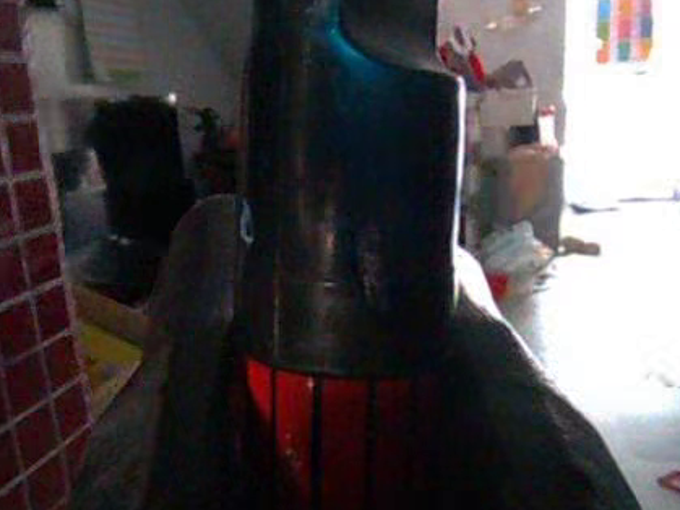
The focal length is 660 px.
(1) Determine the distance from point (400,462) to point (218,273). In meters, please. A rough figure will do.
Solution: It comes to 0.03 m.
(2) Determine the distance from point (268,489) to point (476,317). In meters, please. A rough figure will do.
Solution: It comes to 0.03 m.
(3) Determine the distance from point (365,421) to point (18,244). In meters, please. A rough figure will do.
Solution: It comes to 0.55 m.
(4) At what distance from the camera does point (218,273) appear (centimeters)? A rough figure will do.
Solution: Point (218,273) sits about 8 cm away.
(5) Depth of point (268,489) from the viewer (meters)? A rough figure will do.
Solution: About 0.06 m.
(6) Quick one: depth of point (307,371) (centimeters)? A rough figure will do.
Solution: Maybe 6 cm.
